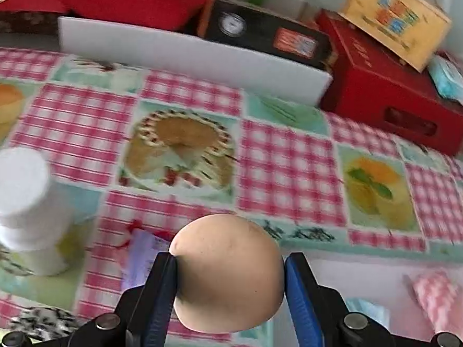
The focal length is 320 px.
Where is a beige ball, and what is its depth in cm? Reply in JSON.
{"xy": [230, 267], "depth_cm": 11.2}
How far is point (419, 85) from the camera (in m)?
0.523
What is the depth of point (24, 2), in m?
0.375
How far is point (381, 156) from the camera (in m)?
0.412
